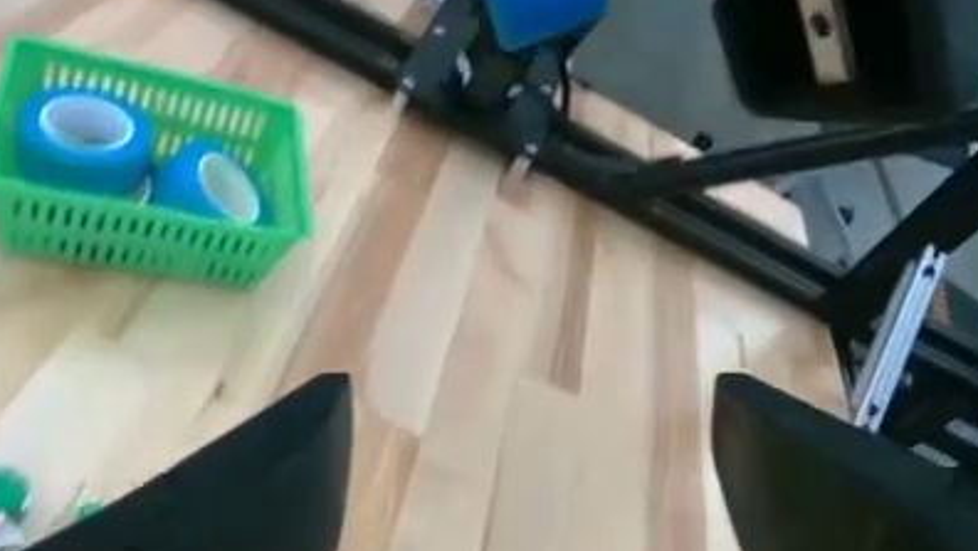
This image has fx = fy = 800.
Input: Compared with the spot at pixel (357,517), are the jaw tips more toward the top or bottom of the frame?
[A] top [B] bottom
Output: [A] top
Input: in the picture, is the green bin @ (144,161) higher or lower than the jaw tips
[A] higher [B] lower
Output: [A] higher
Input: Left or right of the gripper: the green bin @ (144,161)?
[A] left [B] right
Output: [A] left
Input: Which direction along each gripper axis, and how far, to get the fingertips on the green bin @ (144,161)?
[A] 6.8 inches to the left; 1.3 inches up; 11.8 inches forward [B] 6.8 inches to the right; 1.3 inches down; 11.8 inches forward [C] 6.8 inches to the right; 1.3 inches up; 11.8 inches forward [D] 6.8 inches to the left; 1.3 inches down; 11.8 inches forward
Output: [D] 6.8 inches to the left; 1.3 inches down; 11.8 inches forward
